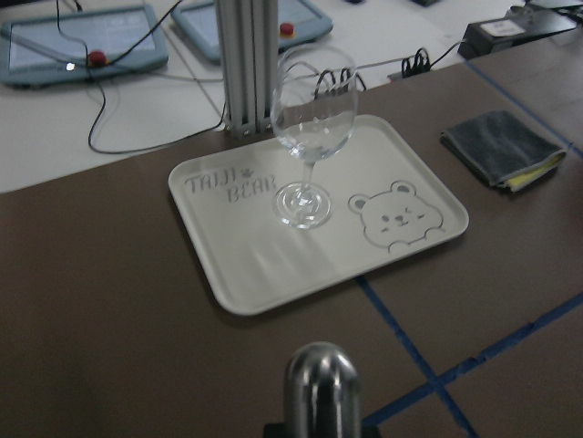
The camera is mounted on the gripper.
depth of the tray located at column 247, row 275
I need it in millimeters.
427 millimeters or so.
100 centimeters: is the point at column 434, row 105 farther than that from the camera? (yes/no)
No
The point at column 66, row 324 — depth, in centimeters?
I'd estimate 37.8 centimeters.
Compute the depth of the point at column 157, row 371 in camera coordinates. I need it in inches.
I'd say 14.1 inches.
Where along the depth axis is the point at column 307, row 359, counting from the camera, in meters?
Around 0.143 meters.
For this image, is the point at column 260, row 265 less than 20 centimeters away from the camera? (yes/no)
No
